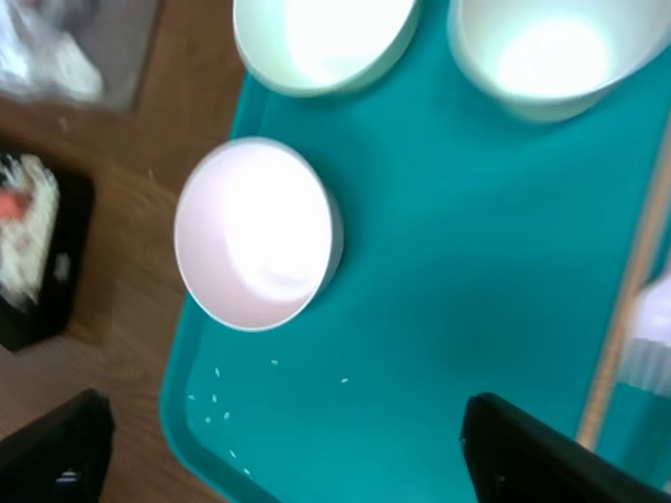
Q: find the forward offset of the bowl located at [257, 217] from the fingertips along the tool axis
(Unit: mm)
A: roughly 233 millimeters
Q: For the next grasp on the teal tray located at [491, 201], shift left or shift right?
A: right
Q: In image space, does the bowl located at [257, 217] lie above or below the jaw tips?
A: above
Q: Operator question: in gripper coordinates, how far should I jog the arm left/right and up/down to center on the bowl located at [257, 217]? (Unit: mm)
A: left 22 millimeters, then down 42 millimeters
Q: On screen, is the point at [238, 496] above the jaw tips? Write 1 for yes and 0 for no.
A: 0
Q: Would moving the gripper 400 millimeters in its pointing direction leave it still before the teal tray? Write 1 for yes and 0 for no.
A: 0
